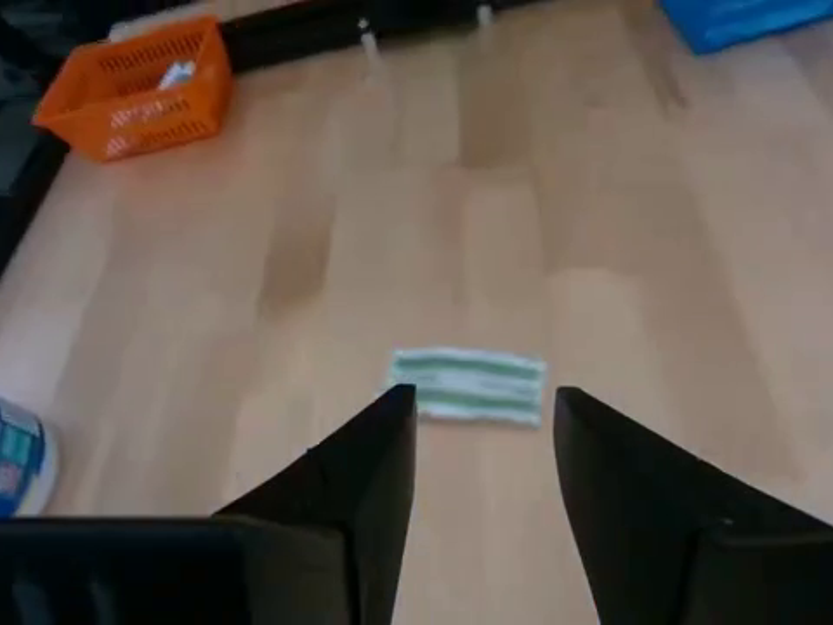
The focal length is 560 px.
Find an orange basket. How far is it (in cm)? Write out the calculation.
Pixel: (120, 118)
Opposite edges: (32, 118), (230, 71)
Span in pixels = sqrt((230 - 32)^2 + (118 - 71)^2) = 204 px
Real span: about 17.1 cm
Distance from the camera = focal length * real span / span in pixels = 560 * 17.1 / 204 = 46.9 cm
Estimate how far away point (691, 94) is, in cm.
38.9
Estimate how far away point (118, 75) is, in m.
0.558
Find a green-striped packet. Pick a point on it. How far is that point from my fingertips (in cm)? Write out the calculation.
Where the fingertips would meet: pixel (487, 416), depth: about 11.0 cm
Green-striped packet: pixel (478, 384), depth: about 30.0 cm
Forward = object depth - fingertip depth = 30.0 - 11.0 = 19.0 cm
Right of the fingertips: about 1.3 cm
Down from the fingertips: about 1.6 cm
Distance = sqrt(forward^2 + right^2 + down^2) = sqrt(19.0^2 + 1.3^2 + 1.6^2) = 19.1 cm
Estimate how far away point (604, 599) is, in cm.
8.3
